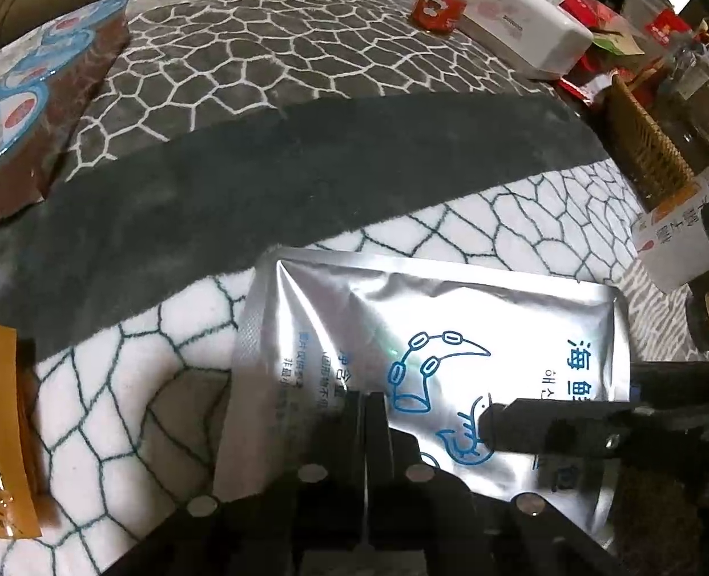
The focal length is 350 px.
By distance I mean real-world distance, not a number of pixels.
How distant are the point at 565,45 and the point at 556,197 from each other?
0.21m

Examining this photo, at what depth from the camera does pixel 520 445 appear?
0.10 meters

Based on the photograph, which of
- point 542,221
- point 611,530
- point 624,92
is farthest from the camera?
point 624,92

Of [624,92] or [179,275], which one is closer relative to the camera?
[179,275]

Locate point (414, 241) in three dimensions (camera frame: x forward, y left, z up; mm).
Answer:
(164, -28, 22)

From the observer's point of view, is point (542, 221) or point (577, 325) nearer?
point (577, 325)

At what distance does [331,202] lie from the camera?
6.36 inches

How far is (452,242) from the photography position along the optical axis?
17.0 centimetres

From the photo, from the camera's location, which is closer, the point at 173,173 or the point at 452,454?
the point at 452,454

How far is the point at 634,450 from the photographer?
7.3 cm

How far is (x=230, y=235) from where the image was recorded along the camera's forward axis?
14.2 centimetres

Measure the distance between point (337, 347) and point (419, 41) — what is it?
30.3 centimetres

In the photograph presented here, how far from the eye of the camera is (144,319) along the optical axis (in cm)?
11.8

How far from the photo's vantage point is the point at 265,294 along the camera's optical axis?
0.13m

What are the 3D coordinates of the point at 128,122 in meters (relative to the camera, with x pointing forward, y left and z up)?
(0.157, 0.131, 0.098)

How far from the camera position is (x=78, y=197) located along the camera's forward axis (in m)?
0.13

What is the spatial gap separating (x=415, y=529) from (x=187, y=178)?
0.538 ft

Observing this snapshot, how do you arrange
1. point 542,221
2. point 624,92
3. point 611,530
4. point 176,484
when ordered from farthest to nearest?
point 624,92
point 542,221
point 611,530
point 176,484

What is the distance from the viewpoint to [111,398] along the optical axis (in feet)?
0.34

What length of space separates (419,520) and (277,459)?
6.3 cm

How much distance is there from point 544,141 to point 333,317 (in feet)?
0.80

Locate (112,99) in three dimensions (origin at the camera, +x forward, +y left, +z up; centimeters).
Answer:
(16.2, 15.5, 12.4)

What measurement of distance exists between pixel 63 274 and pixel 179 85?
0.14m
